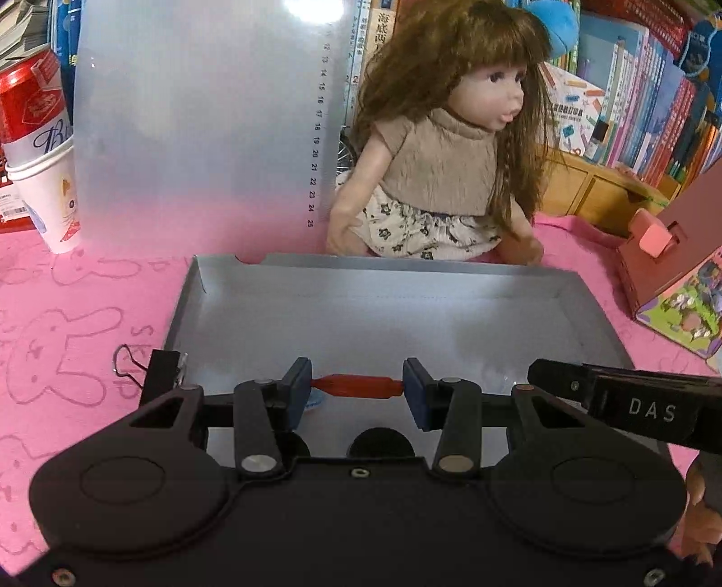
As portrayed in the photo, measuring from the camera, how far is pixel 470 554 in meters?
0.04

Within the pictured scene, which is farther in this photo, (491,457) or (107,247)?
(107,247)

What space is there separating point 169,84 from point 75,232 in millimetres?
155

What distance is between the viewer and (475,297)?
24.6 cm

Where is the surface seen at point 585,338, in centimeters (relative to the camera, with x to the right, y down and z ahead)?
(19.0, 4.6, 23.5)

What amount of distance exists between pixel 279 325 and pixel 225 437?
0.258ft

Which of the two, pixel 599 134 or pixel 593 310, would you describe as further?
pixel 599 134

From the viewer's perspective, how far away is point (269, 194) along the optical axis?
24.2 cm

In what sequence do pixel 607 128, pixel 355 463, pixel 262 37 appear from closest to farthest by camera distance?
1. pixel 355 463
2. pixel 262 37
3. pixel 607 128

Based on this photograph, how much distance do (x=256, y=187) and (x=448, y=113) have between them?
6.03 inches

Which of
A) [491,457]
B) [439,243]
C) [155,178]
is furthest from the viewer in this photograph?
[439,243]

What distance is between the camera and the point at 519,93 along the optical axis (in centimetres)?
19.3

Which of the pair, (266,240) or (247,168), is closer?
(247,168)

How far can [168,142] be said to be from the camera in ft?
0.69

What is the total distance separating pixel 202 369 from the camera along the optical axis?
172 millimetres

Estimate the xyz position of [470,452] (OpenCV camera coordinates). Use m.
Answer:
(0.024, 0.036, 0.062)

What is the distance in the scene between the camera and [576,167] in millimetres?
340

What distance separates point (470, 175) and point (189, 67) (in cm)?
23.3

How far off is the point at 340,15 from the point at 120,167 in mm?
203

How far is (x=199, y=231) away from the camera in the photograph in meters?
0.24

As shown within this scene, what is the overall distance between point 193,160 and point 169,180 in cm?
2.6

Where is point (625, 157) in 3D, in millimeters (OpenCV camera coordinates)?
(419, -200, 378)

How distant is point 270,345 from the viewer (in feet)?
0.64
